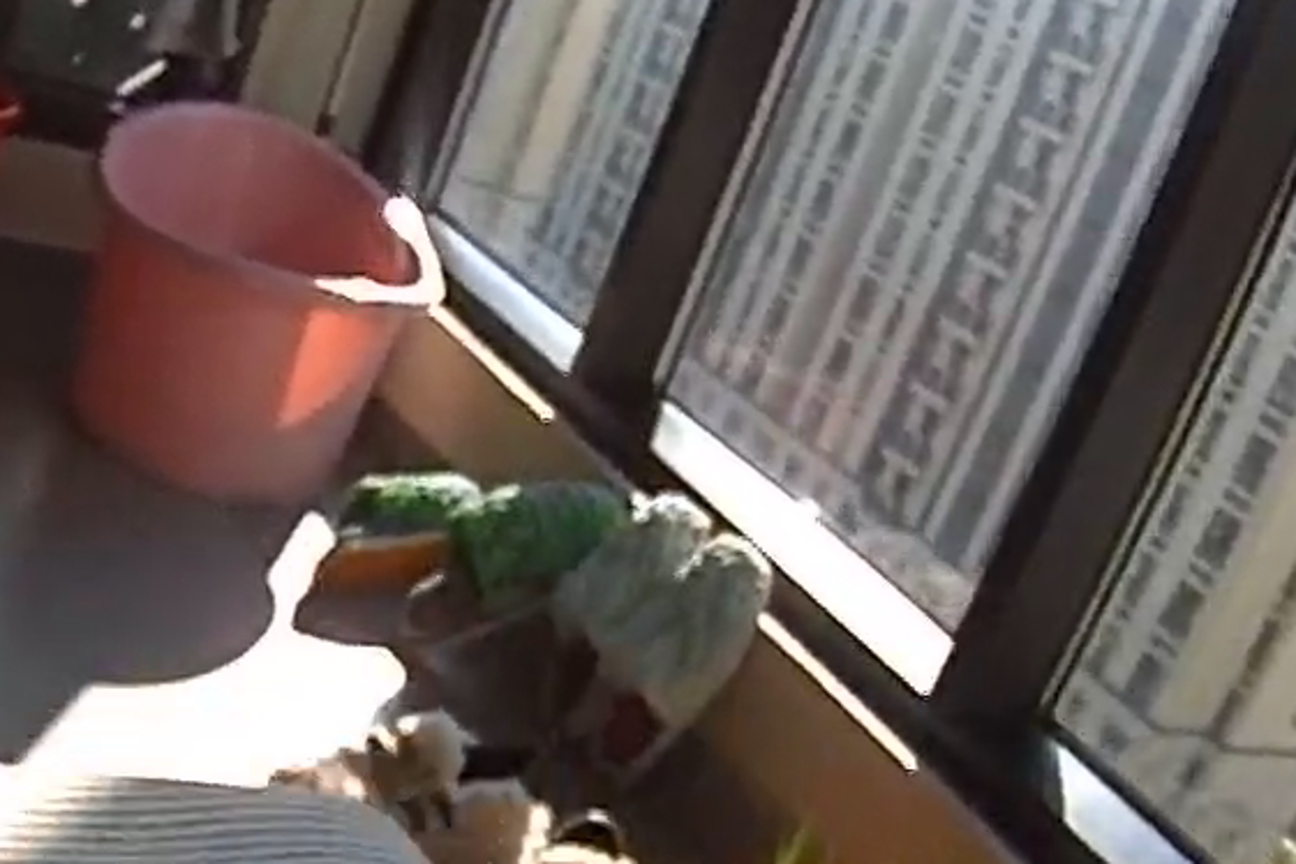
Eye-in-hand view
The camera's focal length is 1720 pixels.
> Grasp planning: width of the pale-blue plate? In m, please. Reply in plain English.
The camera can't see the pale-blue plate from here.
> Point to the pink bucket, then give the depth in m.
x=243, y=322, 1.84 m
